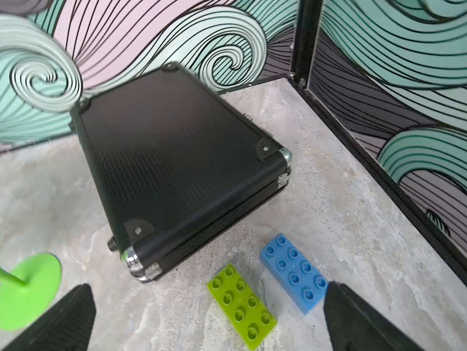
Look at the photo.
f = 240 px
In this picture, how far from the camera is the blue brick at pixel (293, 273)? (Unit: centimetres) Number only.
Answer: 23.6
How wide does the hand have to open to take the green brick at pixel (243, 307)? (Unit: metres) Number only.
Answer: 0.033
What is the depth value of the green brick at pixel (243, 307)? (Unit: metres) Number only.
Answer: 0.222
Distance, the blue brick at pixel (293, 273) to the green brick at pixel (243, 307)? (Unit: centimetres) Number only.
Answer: 5.8
